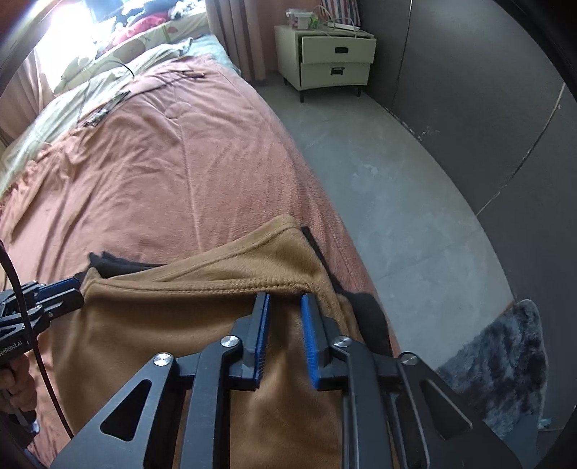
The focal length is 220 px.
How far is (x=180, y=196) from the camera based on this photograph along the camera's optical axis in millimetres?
212

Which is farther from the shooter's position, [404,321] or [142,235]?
[404,321]

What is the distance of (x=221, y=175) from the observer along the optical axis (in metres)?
0.219

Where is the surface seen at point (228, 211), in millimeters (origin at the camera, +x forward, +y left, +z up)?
(196, 50, 27)

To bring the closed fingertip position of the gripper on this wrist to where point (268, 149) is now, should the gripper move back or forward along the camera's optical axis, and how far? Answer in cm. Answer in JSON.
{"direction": "forward", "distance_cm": 10.4}

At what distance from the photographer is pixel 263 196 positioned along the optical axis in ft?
0.659

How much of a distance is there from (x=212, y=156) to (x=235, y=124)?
0.068m

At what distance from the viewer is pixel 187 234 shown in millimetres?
189

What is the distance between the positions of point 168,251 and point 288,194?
0.390ft

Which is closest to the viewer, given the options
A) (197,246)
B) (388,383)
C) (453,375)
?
(388,383)

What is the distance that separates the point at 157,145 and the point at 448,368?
3.020 feet

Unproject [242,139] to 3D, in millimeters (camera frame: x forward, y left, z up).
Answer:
(247, 50, 122)

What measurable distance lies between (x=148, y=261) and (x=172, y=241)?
0.098 ft

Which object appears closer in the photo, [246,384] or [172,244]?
[246,384]

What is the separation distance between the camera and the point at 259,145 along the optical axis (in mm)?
238

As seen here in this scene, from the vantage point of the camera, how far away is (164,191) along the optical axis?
8.53 inches

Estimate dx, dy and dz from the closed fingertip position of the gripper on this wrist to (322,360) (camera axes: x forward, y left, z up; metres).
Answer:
(-0.059, -0.012, -0.005)

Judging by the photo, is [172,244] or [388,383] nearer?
[388,383]

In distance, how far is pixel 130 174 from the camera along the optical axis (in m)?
0.233

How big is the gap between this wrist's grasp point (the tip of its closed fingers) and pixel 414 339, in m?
0.645

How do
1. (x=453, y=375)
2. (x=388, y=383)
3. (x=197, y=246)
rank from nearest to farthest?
(x=388, y=383)
(x=197, y=246)
(x=453, y=375)

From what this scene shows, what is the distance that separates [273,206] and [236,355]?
14.1cm

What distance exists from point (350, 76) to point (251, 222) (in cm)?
133.1

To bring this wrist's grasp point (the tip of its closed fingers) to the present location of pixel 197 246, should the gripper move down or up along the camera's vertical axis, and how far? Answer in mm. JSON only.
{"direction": "up", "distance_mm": 32}

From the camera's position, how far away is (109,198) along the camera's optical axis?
0.220 meters

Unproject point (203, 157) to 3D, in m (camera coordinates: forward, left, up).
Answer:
(0.236, 0.092, 0.096)

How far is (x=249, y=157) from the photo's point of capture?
229 millimetres
